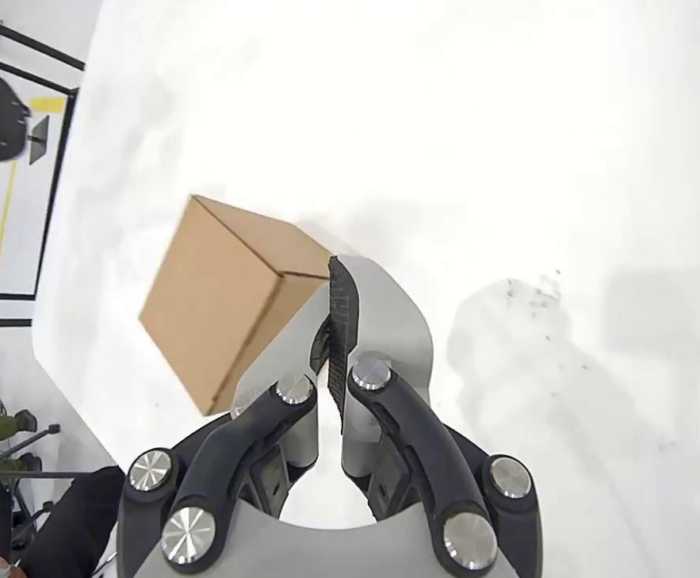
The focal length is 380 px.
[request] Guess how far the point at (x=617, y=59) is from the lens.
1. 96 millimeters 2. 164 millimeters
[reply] 2.
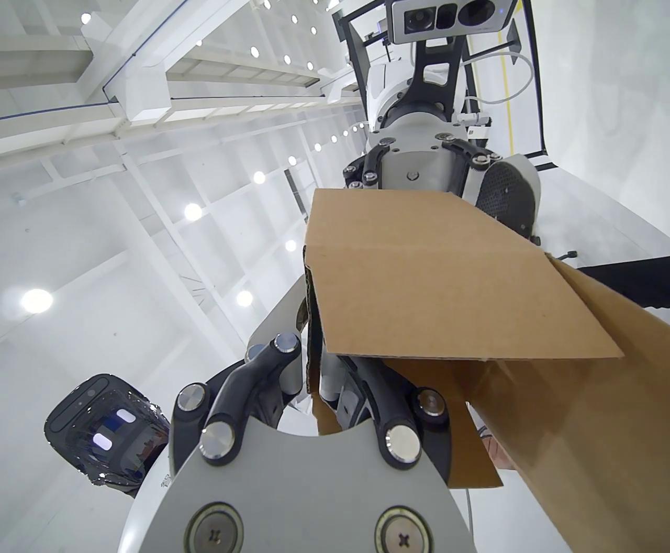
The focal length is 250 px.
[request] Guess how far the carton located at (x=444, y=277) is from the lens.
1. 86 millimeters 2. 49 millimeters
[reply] 1.
